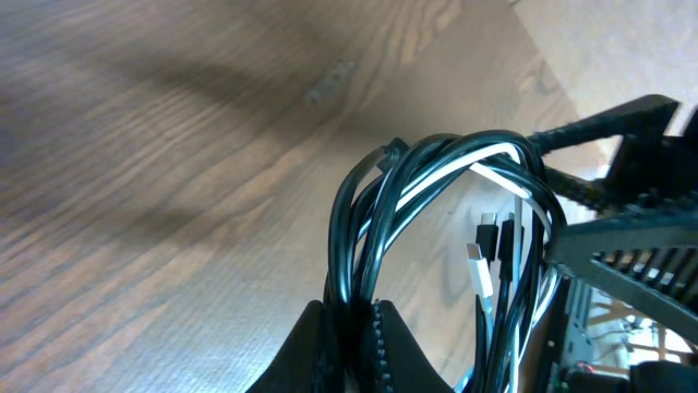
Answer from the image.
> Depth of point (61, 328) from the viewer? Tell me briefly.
Roughly 20.1 cm from the viewpoint.
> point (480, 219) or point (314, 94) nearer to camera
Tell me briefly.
Point (314, 94), I think.
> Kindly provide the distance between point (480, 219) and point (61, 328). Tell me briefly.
approx 41.9 cm
